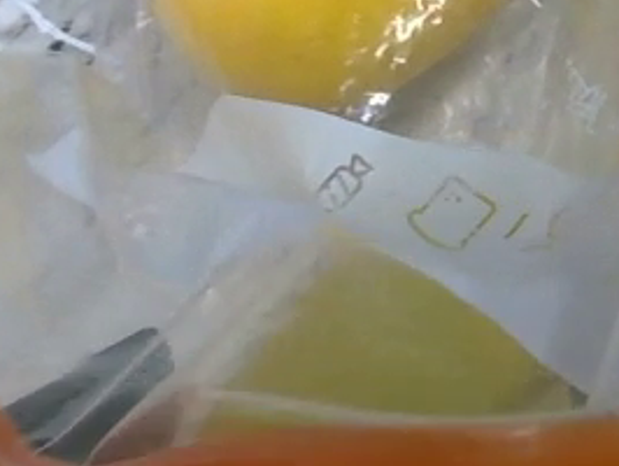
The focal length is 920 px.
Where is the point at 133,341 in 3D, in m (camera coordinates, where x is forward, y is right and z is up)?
(0.141, -0.026, -0.016)

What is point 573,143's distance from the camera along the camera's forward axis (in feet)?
0.647

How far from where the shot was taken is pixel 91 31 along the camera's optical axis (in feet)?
0.675

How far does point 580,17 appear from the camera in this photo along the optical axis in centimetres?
20.1

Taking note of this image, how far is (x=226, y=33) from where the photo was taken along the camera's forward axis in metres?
0.158

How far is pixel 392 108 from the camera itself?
18.3 cm

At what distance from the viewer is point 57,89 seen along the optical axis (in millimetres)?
204

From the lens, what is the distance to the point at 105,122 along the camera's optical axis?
0.203 m

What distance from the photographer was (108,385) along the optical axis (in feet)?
0.394

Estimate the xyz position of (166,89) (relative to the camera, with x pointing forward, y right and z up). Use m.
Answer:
(0.203, -0.031, 0.031)

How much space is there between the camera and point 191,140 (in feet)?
0.659
